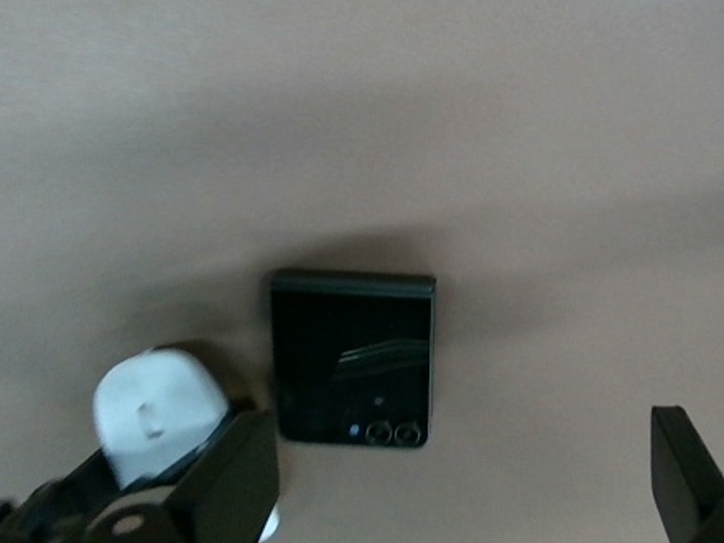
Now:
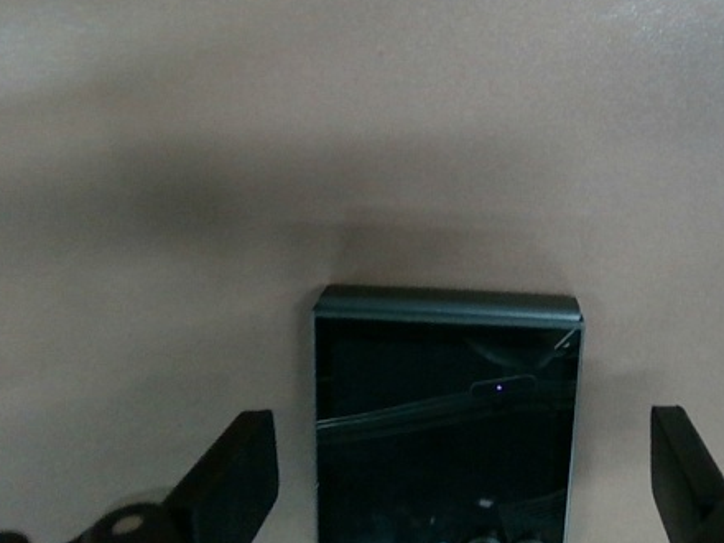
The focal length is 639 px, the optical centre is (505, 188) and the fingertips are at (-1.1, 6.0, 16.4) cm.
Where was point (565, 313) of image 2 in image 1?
[425, 286]
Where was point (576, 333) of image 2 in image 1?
[428, 300]
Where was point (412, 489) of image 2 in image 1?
[334, 392]
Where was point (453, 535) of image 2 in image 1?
[360, 420]
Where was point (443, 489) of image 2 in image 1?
[353, 393]
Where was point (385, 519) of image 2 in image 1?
[318, 411]
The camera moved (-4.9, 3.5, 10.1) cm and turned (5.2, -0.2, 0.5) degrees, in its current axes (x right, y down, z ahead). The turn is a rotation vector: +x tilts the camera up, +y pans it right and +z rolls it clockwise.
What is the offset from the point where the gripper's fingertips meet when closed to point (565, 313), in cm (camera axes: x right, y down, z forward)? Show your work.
In image 1: (425, 286)
Lens distortion: small
Without the rotation = (425, 286) rotated by (-5.2, 0.2, -0.5) degrees = (427, 347)
Disparity in x = 427 - 565 = -138 px
Pixels from centre = 427 - 505 = -78 px
Depth = (focal length * move right - pixels from centre * move ahead) / disparity = (639 * (-4.9) - (-78) * 10.1) / (-138) = (-3131.1 - (-787.8)) / (-138) = -2343.3 / (-138) = 17.0 cm
Right of the camera = (x - centre x) * depth / focal length = (565 - 505) * 17.0 / 639 = 1.6 cm
Down from the camera = (y - centre y) * depth / focal length = (313 - 188) * 17.0 / 639 = 3.3 cm
From the fingertips = (right, down, depth) - fingertips = (1.6, 3.3, 17.0) - (-1.1, 6.0, 16.4) = (2.7, -2.7, 0.6) cm
Between the fingers? no
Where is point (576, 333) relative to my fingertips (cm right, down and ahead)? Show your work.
In image 1: (428, 300)
Lens distortion: small
Without the rotation = (428, 300) rotated by (-5.2, 0.2, -0.5) degrees = (430, 362)
Disparity in x = 430 - 576 = -146 px
Pixels from centre = 430 - 505 = -75 px
Depth = (focal length * move right - pixels from centre * move ahead) / disparity = (639 * (-4.9) - (-75) * 10.1) / (-146) = (-3131.1 - (-757.5)) / (-146) = -2373.6 / (-146) = 16.3 cm
Right of the camera = (x - centre x) * depth / focal length = (576 - 505) * 16.3 / 639 = 1.8 cm
Down from the camera = (y - centre y) * depth / focal length = (333 - 188) * 16.3 / 639 = 3.7 cm
From the fingertips = (right, down, depth) - fingertips = (1.8, 3.7, 16.3) - (-1.1, 6.0, 16.4) = (2.9, -2.3, -0.1) cm
Between the fingers? no
